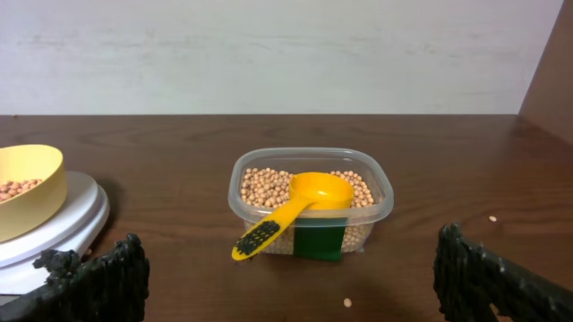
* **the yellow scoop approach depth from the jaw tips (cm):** 18.0
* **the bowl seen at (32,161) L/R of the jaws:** left
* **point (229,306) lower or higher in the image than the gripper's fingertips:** lower
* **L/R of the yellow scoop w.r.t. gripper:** right
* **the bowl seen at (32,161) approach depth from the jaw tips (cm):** 21.6
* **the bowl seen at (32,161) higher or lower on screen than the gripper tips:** higher
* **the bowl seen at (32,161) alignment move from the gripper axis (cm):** 28.1 left, 6.4 down
